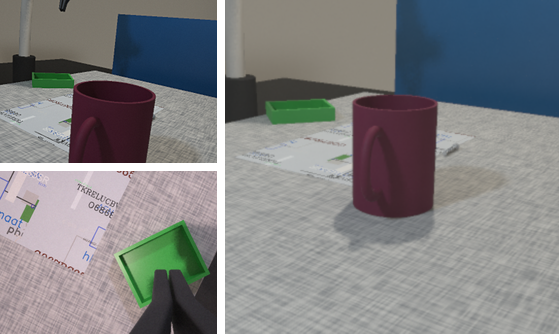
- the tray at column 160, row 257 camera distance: 28.5 cm
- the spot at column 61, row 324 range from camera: 31.1 cm
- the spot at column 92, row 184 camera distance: 30.6 cm
